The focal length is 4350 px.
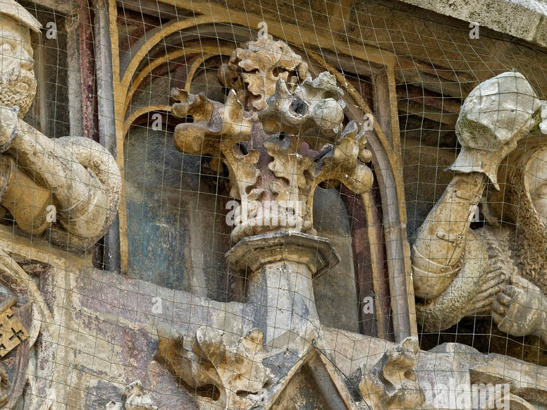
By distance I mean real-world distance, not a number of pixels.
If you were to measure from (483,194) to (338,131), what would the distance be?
1.23 m

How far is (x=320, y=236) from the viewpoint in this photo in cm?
1619

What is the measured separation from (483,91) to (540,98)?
4.92 feet

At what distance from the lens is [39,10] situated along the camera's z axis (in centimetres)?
1607

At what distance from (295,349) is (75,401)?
92 centimetres

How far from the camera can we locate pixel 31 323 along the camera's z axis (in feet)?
47.9

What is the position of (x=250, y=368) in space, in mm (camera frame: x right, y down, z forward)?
(-78, 555, 14776)

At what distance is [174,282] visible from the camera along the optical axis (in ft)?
52.2

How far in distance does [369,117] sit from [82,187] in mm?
2274

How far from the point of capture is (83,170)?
14.9 meters

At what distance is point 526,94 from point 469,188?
44 cm

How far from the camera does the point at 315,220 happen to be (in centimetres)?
1677

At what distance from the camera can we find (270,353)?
1511cm

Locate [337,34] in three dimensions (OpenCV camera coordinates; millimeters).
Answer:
(251, -672, 17102)

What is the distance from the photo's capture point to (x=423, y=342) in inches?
662

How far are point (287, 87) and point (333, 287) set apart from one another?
888 mm

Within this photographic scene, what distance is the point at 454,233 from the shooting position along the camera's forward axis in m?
16.5

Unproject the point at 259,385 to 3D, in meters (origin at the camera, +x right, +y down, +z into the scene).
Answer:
(-0.05, 0.61, 14.73)
